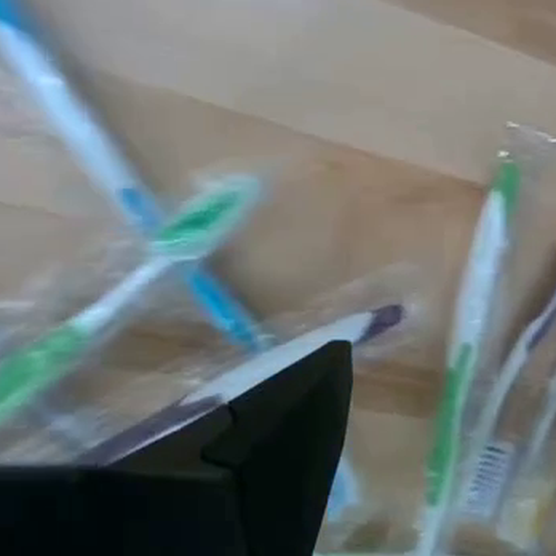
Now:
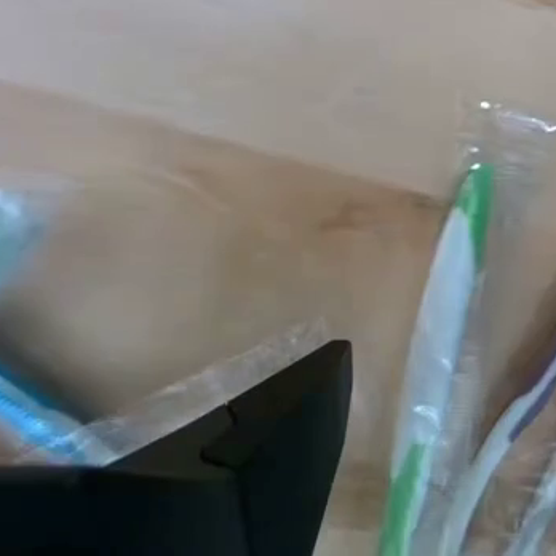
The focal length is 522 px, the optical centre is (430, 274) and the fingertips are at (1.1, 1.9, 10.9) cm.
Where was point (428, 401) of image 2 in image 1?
[474, 317]
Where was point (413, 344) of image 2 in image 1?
[464, 279]
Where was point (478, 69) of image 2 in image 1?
[507, 103]
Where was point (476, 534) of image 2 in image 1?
[505, 416]
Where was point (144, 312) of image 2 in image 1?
[299, 249]
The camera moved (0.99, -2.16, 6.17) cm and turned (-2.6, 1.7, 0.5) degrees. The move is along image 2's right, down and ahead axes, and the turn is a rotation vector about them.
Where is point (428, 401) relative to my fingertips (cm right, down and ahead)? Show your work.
Same point in image 1: (474, 317)
Lens distortion: small
Corrected for the turn = (474, 317) rotated by (2.6, -1.7, -0.5) degrees = (459, 293)
Parallax in y = 293 - 401 = -108 px
Pixels from centre = 293 - 274 = 19 px
Depth = (focal length · move down - pixels from centre · move ahead) / parallax = (522 · (-2.16) - 19 · 6.17) / (-108) = (-1127.52 - 117.23) / (-108) = -1244.75 / (-108) = 11.5 cm
Right of the camera = (x - centre x) · depth / focal length = (428 - 430) · 11.5 / 522 = 0.0 cm
Down from the camera = (y - centre y) · depth / focal length = (401 - 274) · 11.5 / 522 = 2.8 cm
Offset = (right, down, depth) - fingertips = (0.0, 2.8, 11.5) - (1.1, 1.9, 10.9) = (-1.1, 0.9, 0.6) cm
Between the fingers? maybe
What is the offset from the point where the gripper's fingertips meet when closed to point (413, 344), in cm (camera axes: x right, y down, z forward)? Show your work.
Same point in image 1: (464, 279)
Lens distortion: small
Corrected for the turn = (464, 279) rotated by (2.6, -1.7, -0.5) degrees = (448, 255)
Parallax in y = 255 - 344 = -89 px
Pixels from centre = 255 - 274 = -19 px
Depth = (focal length · move down - pixels from centre · move ahead) / parallax = (522 · (-2.16) - (-19) · 6.17) / (-89) = (-1127.52 - (-117.23)) / (-89) = -1010.29 / (-89) = 11.4 cm
Right of the camera = (x - centre x) · depth / focal length = (413 - 430) · 11.4 / 522 = -0.4 cm
Down from the camera = (y - centre y) · depth / focal length = (344 - 274) · 11.4 / 522 = 1.5 cm
Offset = (right, down, depth) - fingertips = (-0.4, 1.5, 11.4) - (1.1, 1.9, 10.9) = (-1.5, -0.4, 0.5) cm
Between the fingers? yes
